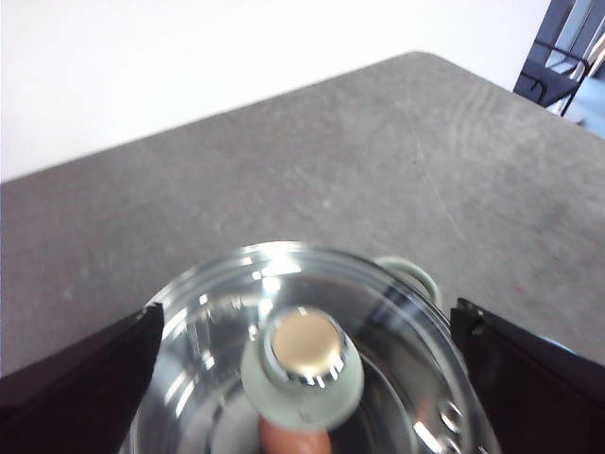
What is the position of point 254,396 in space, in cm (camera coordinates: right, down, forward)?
(-3.1, 9.5, 24.1)

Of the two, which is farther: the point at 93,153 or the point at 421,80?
the point at 421,80

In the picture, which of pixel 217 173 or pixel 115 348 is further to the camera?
pixel 217 173

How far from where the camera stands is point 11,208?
0.551m

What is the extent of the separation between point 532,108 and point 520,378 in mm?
892

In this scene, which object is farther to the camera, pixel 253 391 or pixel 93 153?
pixel 93 153

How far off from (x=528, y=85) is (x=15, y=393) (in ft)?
6.423

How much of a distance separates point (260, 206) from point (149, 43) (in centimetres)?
27.7

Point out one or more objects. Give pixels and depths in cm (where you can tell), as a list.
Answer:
- round knob (302, 354): 23.5 cm
- egg (294, 437)

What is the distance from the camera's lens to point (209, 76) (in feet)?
2.288

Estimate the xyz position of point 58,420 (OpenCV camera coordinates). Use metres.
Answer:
(-0.049, 0.038, 0.084)

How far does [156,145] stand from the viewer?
66.8 centimetres

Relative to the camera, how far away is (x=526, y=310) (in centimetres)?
50.2

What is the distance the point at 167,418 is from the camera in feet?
0.967

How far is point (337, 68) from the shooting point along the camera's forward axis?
881 mm

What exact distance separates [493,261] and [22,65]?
2.075ft

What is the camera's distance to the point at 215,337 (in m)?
0.324

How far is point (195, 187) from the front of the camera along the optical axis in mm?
606
